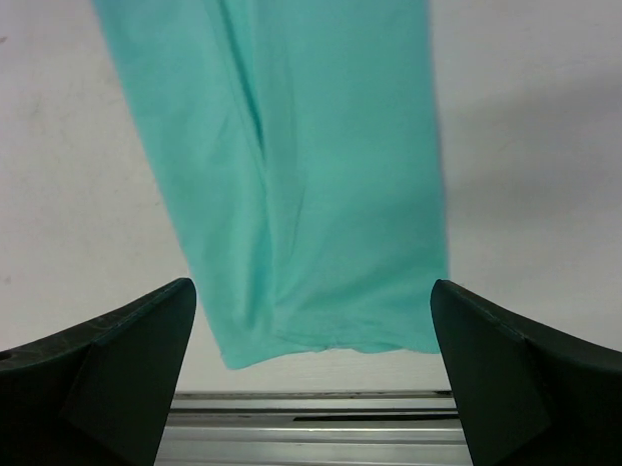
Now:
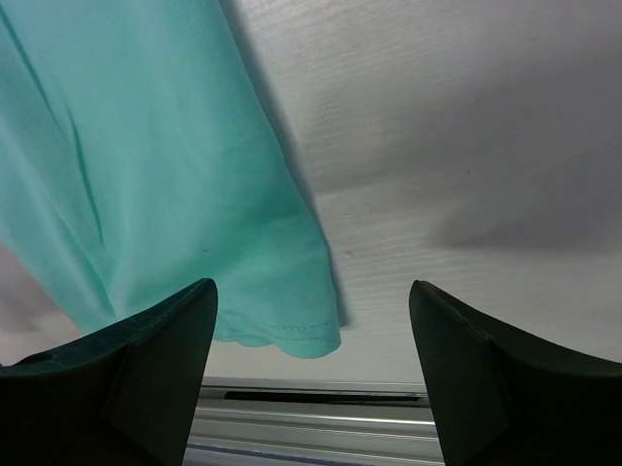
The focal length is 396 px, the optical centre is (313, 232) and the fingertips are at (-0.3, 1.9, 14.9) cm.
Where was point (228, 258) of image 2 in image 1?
[384, 279]
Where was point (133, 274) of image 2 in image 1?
[311, 285]
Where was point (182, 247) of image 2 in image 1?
[360, 267]
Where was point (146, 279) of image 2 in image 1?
[319, 289]
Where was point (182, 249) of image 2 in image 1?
[359, 269]
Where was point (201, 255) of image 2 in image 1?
[370, 275]
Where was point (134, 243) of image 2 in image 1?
[318, 262]
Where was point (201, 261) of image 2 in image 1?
[367, 279]
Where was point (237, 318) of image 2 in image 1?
[373, 327]
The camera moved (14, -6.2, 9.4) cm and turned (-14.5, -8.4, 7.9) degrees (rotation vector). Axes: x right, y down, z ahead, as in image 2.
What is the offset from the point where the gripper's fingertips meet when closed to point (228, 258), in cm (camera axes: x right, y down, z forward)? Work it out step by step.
Match in image 1: (384, 279)
Lens distortion: small
Corrected for the turn = (384, 279) rotated by (14.5, 8.4, -7.9) degrees = (446, 163)
Shift in x = 446 - 228 = 218 px
Pixels from centre = 446 - 313 = 133 px
Depth = (focal length * move right - pixels from centre * move ahead) / shift = (396 * 14 - 133 * 9.4) / 218 = (5544 - 1250.2) / 218 = 4293.8 / 218 = 19.7 cm
Right of the camera = (x - centre x) * depth / focal length = (228 - 313) * 19.7 / 396 = -4.2 cm
Down from the camera = (y - centre y) * depth / focal length = (258 - 232) * 19.7 / 396 = 1.3 cm
Offset = (right, down, depth) - fingertips = (-4.2, 1.3, 19.7) - (-0.3, 1.9, 14.9) = (-3.9, -0.6, 4.8) cm
Between the fingers? no
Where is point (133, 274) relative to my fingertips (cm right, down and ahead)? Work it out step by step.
Match in image 1: (311, 285)
Lens distortion: small
Corrected for the turn = (311, 285) rotated by (14.5, 8.4, -7.9) degrees = (370, 180)
Shift in x = 370 - 133 = 237 px
Pixels from centre = 370 - 313 = 57 px
Depth = (focal length * move right - pixels from centre * move ahead) / shift = (396 * 14 - 57 * 9.4) / 237 = (5544 - 535.8) / 237 = 5008.2 / 237 = 21.1 cm
Right of the camera = (x - centre x) * depth / focal length = (133 - 313) * 21.1 / 396 = -9.6 cm
Down from the camera = (y - centre y) * depth / focal length = (274 - 232) * 21.1 / 396 = 2.2 cm
Offset = (right, down, depth) - fingertips = (-9.6, 2.2, 21.1) - (-0.3, 1.9, 14.9) = (-9.3, 0.3, 6.2) cm
Between the fingers? no
